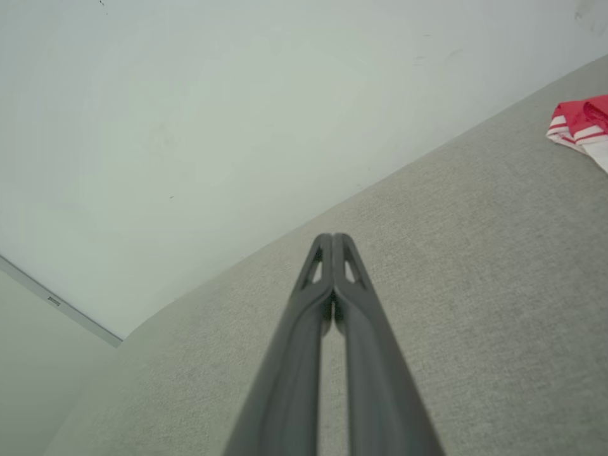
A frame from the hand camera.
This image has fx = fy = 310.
What's the distance from my viewpoint to pixel (197, 183)? Approximately 72.7 cm.
What distance separates pixel (97, 151) from the camera? Maybe 72.2 cm.
Can you tell how far pixel (579, 109) is from the camera? Approximately 24.6 cm.
Now determine: pixel (341, 122) or pixel (41, 352), which is farther from the camera? Farther: pixel (41, 352)
Please verify whether the lens is less than 40 cm from pixel (74, 28). Answer yes or no. no
